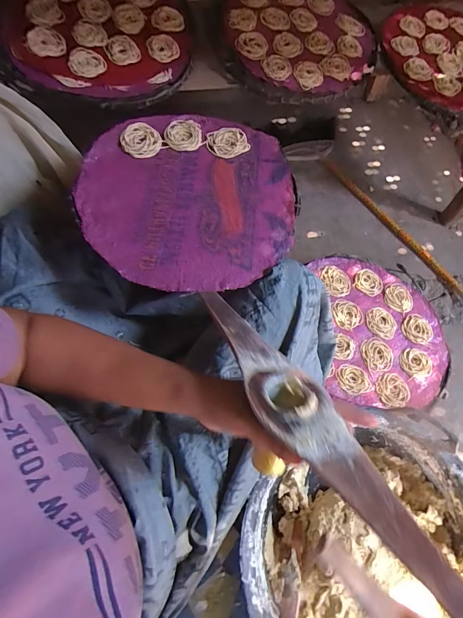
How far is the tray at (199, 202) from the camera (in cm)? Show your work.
Edges: (73, 202), (297, 202)
True size ≈ 34.6 cm
Size in pixels = 297 - 73 = 224 px
Focal length ≈ 330 px
Distance = focal length * true size / size in pixels = 330 * 34.6 / 224 = 51.0 cm
